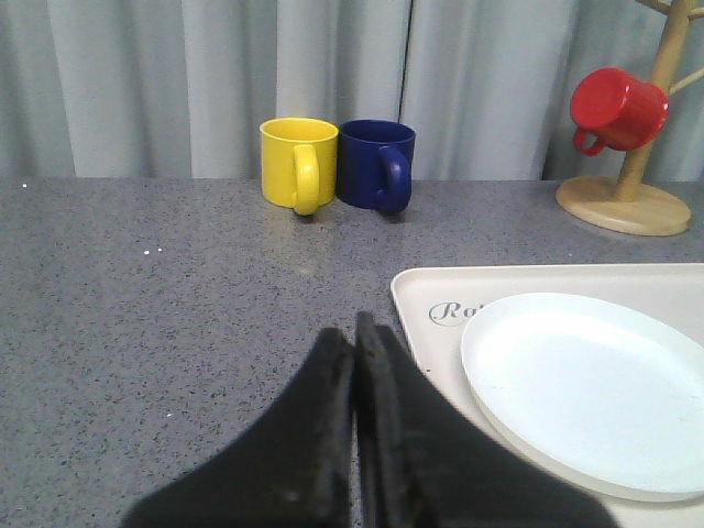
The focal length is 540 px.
Please compute the straight-line distance between the surface at <311, 75> and the surface at <256, 158>. Report lengths in metres.
0.132 m
Is the surface at <311, 75> at less than 0.39 m from the camera?
no
Let me know the depth of the surface at <325, 237>. Report lengths in metres.
0.558 m
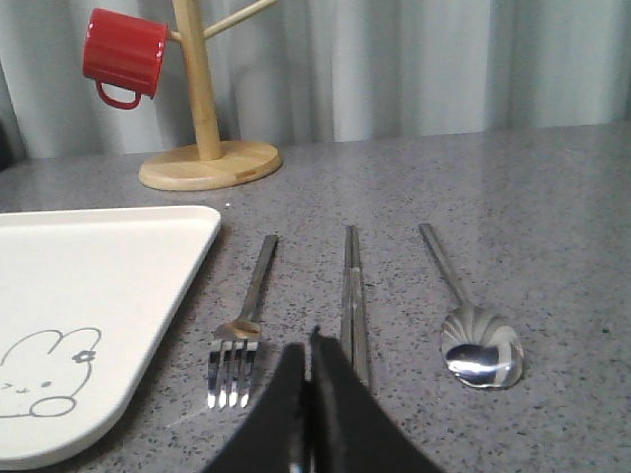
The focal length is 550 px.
Please compute the straight-line distance between the surface at <167, 290> and the surface at <499, 16>. Report lengths in metres.
0.468 m
Is the surface at <571, 207> at less than 0.2 m from the camera?
no
Let me know the depth of the surface at <205, 432>. Report lengths in metres.
0.234 m
